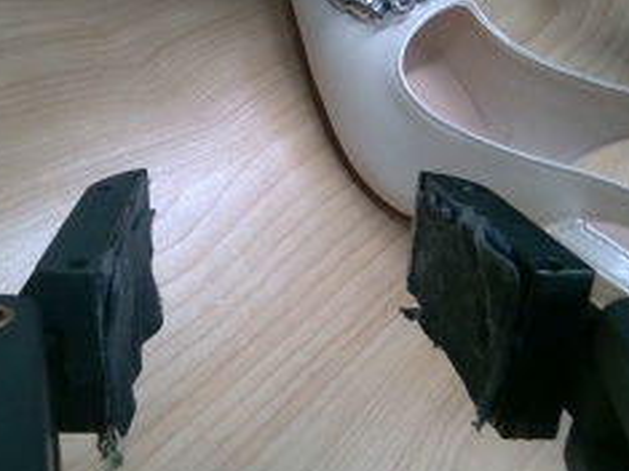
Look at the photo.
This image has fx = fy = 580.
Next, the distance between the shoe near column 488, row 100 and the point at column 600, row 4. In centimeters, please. 20.1 centimetres
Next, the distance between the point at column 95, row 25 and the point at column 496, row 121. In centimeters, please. 16.2 centimetres
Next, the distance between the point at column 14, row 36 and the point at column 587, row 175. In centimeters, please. 17.9 centimetres
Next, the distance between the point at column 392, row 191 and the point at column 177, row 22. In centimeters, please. 10.1 centimetres
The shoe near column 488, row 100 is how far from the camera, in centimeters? 24.9 centimetres
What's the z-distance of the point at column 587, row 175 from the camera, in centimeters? 17.6 centimetres
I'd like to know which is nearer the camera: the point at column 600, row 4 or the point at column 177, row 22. the point at column 177, row 22
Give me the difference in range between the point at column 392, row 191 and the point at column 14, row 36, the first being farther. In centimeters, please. 4.1 centimetres
